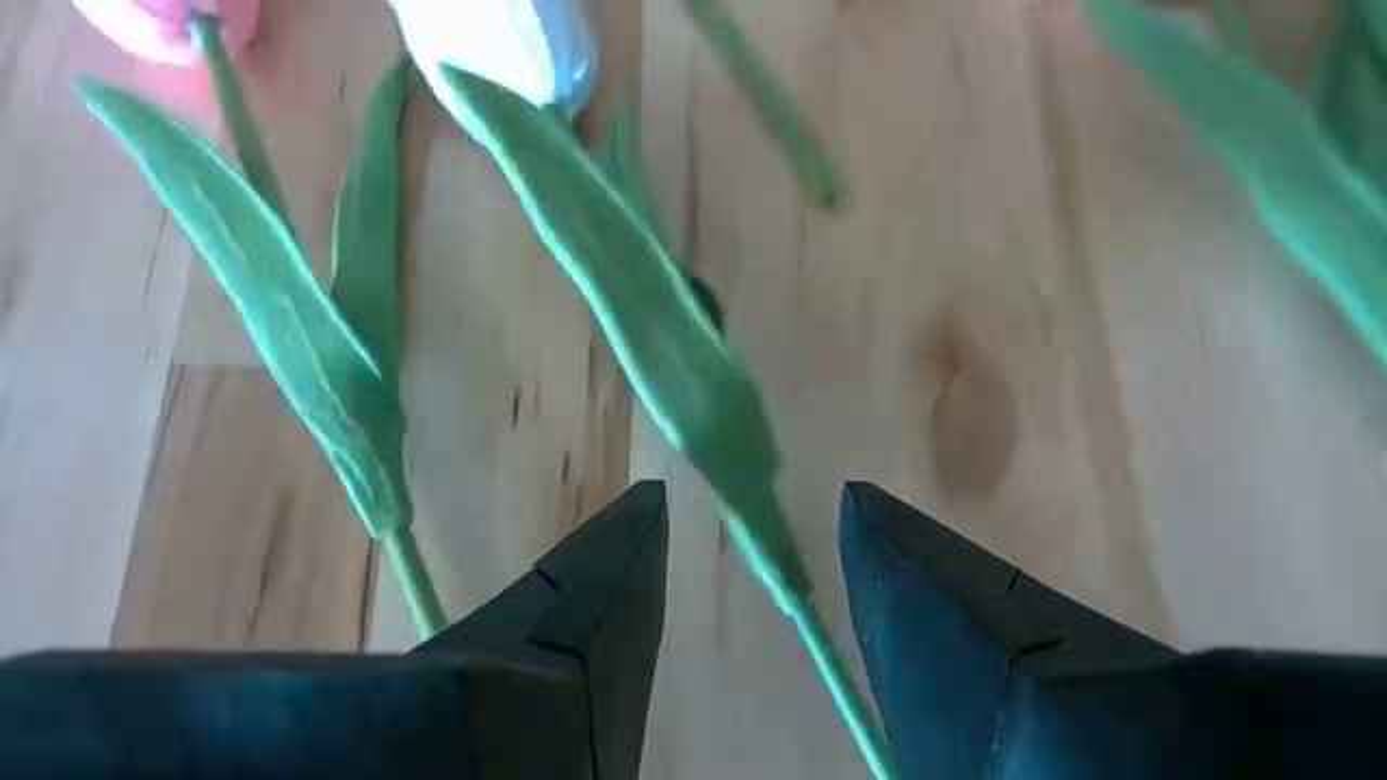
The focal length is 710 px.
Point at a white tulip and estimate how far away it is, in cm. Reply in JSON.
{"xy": [523, 42], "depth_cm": 12.1}
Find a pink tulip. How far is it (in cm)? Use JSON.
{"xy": [161, 42], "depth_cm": 13.3}
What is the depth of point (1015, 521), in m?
0.13
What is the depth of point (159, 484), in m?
0.12
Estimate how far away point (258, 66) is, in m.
0.15
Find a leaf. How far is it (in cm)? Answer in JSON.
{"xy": [369, 193], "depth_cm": 14.0}
